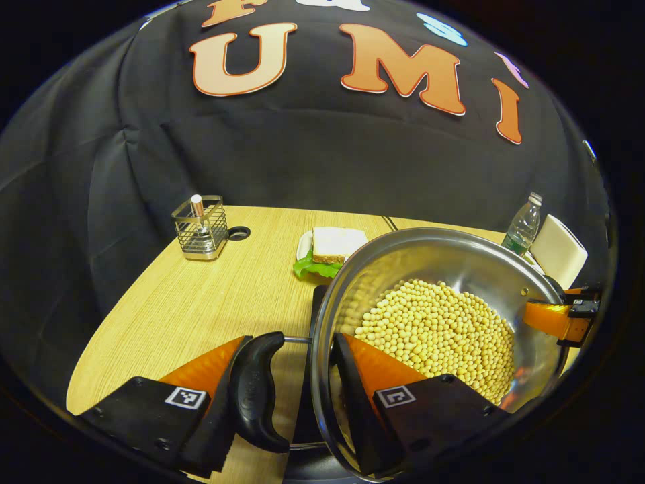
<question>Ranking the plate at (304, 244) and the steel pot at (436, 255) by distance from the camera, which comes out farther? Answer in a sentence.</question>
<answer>The plate is deeper.</answer>
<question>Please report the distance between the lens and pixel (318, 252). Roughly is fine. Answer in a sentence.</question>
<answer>The depth is 13 in.</answer>
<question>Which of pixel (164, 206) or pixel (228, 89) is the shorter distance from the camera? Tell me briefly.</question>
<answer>Going with pixel (228, 89).</answer>
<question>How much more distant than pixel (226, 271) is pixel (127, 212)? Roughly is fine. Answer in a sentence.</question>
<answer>Depth difference is 4 in.</answer>
